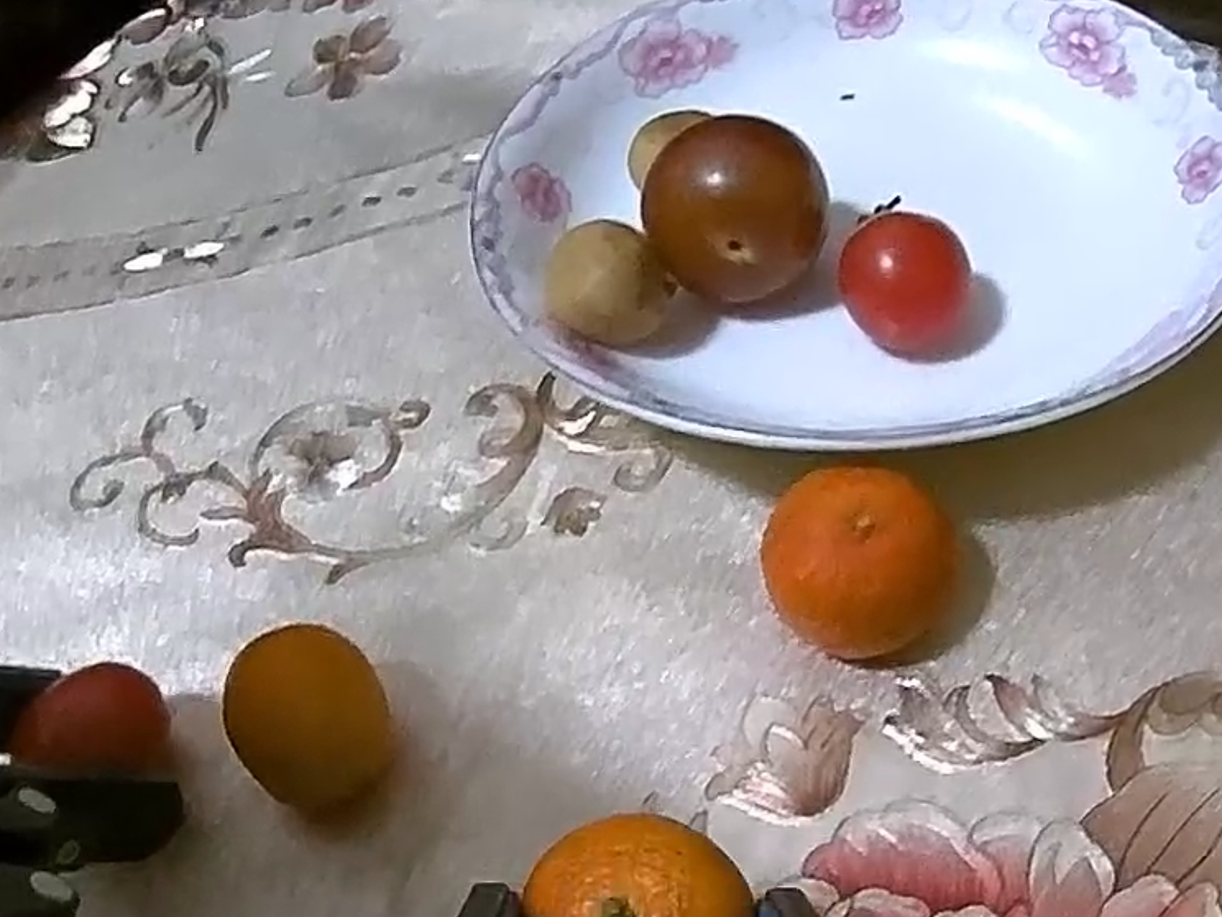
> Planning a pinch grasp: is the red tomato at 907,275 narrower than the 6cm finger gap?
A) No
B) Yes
B
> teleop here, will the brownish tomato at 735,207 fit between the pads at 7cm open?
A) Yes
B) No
A
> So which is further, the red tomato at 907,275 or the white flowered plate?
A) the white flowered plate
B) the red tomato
A
